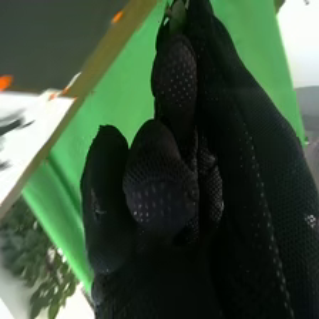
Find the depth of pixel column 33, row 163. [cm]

~36.2cm.

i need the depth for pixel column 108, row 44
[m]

~0.311m.

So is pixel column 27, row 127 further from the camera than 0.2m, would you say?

Yes.

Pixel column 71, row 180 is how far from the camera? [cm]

~107.2cm.

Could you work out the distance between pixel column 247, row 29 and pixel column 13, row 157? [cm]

~114.5cm.

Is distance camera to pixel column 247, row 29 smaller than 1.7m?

Yes.

